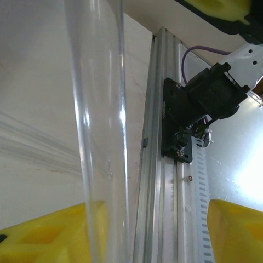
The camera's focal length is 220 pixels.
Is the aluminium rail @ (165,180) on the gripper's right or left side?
right
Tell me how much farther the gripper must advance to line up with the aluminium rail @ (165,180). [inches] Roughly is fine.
roughly 9 inches
